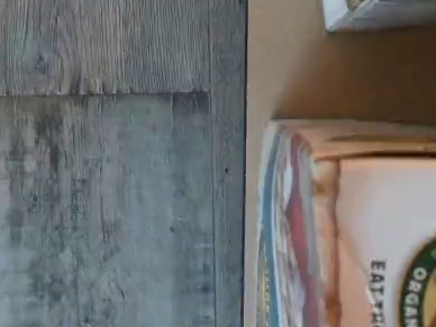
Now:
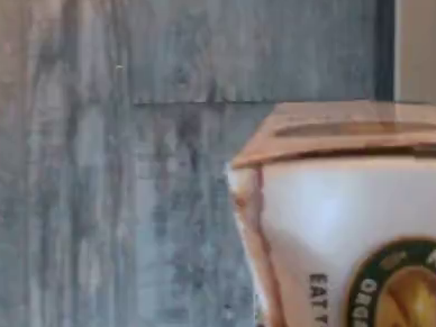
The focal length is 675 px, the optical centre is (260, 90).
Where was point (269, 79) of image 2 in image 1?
[138, 69]
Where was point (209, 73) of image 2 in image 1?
[72, 63]
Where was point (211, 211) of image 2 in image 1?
[72, 215]
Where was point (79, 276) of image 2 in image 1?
out of view
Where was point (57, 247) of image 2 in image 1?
out of view
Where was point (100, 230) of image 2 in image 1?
out of view
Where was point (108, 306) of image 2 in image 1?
out of view
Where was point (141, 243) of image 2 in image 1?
out of view
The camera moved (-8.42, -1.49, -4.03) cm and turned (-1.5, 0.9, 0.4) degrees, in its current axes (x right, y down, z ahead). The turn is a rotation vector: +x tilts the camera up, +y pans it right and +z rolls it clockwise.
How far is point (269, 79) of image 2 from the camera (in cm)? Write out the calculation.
In image 1: (138, 69)
Lens distortion: small
Corrected for the turn = (138, 69) rotated by (1.5, -0.9, -0.4) degrees = (127, 52)
Disparity in x = 127 - 269 = -142 px
Pixels from centre = 127 - 260 = -133 px
Depth = (focal length × move right - pixels from centre × move ahead) / disparity = (675 × (-8.42) - (-133) × (-4.03)) / (-142) = (-5683.5 - 535.99) / (-142) = -6219.49 / (-142) = 43.8 cm
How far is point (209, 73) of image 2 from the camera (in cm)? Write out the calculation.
In image 1: (72, 63)
Lens distortion: small
Corrected for the turn = (72, 63) rotated by (1.5, -0.9, -0.4) degrees = (60, 46)
Disparity in x = 60 - 209 = -149 px
Pixels from centre = 60 - 260 = -200 px
Depth = (focal length × move right - pixels from centre × move ahead) / disparity = (675 × (-8.42) - (-200) × (-4.03)) / (-149) = (-5683.5 - 806) / (-149) = -6489.5 / (-149) = 43.6 cm
